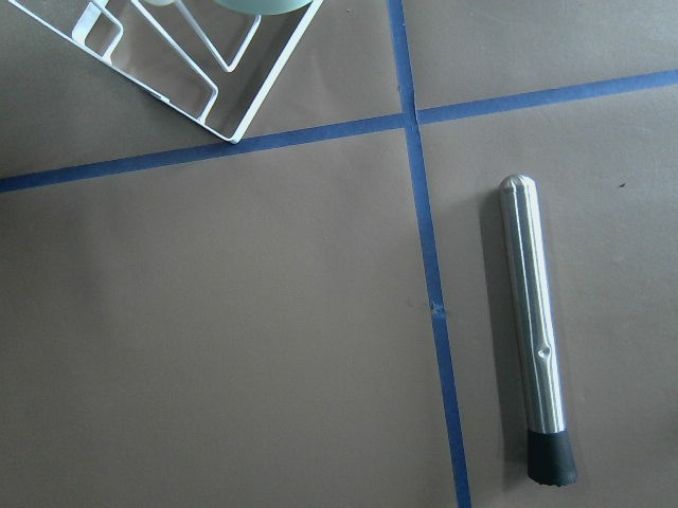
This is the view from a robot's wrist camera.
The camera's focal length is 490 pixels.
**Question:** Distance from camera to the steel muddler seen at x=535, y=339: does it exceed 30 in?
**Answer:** no

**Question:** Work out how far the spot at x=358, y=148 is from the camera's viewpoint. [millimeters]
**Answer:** 341

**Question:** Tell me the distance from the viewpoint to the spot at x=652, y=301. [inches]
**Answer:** 13.4

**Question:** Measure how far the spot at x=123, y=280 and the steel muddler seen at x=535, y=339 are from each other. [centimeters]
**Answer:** 28.8

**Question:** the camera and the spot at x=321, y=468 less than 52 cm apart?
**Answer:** yes

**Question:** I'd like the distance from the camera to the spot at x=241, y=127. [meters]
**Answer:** 0.340

